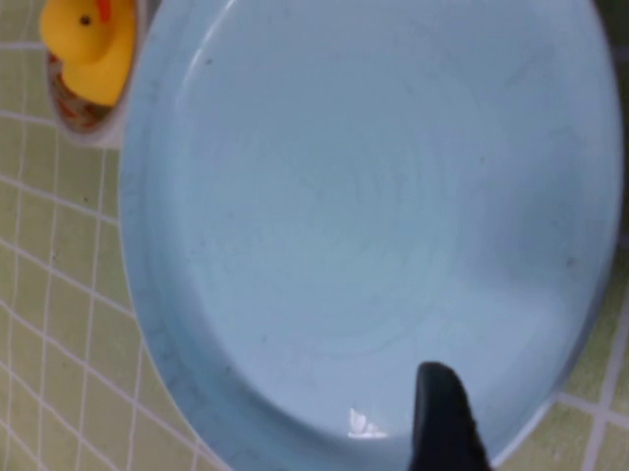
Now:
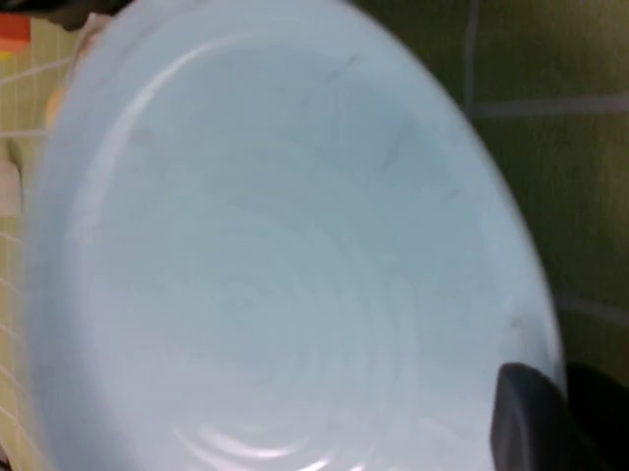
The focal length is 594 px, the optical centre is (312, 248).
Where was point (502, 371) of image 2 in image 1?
on the gripper
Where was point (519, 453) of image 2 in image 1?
on the gripper
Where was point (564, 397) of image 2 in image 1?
on the gripper
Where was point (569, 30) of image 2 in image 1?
out of view
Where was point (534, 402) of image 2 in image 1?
on the gripper
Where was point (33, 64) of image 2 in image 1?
out of view
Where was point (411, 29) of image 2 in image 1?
out of view
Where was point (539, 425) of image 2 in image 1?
on the gripper
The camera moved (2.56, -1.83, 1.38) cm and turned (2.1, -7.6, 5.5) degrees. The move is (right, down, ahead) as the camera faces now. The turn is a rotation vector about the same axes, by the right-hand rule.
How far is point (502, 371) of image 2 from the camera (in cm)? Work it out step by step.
Same point in image 1: it moves with the camera, so can't triangulate
Depth ≈ 11.5 cm
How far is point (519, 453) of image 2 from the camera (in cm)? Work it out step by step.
Same point in image 1: it moves with the camera, so can't triangulate
Depth ≈ 9.9 cm
